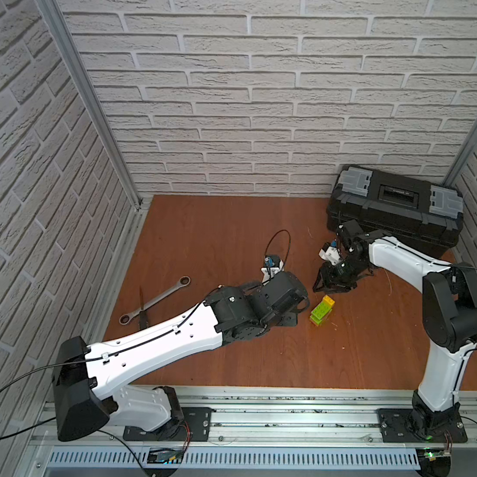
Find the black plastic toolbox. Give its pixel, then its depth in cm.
(363, 202), 99.8 cm
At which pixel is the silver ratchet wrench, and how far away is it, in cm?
(131, 315), 92.9 cm
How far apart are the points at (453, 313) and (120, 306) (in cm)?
87.8
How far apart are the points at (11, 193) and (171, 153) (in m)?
0.527
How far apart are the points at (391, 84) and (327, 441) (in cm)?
96.5
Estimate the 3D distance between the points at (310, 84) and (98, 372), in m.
0.865
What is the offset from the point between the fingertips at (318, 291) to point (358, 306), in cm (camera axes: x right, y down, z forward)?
12.6, 5.2, 3.6
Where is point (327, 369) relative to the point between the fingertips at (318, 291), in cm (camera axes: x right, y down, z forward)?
1.1, 19.5, -8.0
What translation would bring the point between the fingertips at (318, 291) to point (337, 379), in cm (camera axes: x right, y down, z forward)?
3.4, 21.3, -9.7
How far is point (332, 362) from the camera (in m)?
0.857
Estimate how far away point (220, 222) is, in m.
1.183
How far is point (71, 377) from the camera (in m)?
0.452
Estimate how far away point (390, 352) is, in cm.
87.6
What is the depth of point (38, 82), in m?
0.736
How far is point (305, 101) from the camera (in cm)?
95.3
